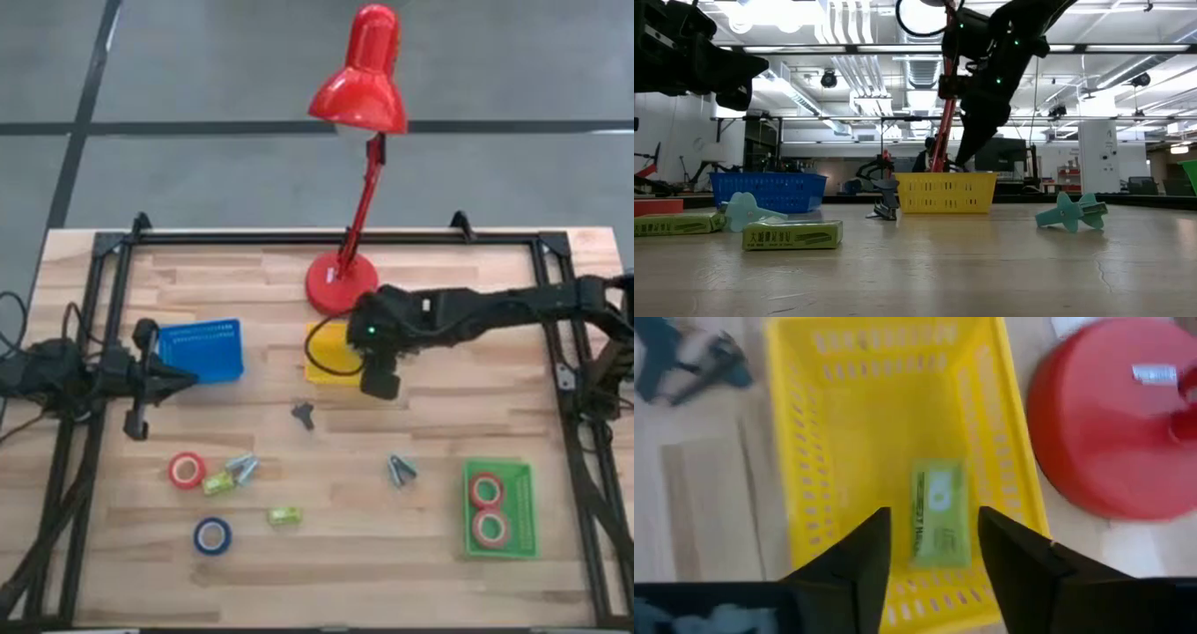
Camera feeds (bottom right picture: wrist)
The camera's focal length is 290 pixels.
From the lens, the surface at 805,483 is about 124 mm away.
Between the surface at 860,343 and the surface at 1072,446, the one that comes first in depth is the surface at 860,343.
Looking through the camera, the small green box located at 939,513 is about 161 mm away.
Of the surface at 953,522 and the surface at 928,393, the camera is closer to the surface at 953,522.
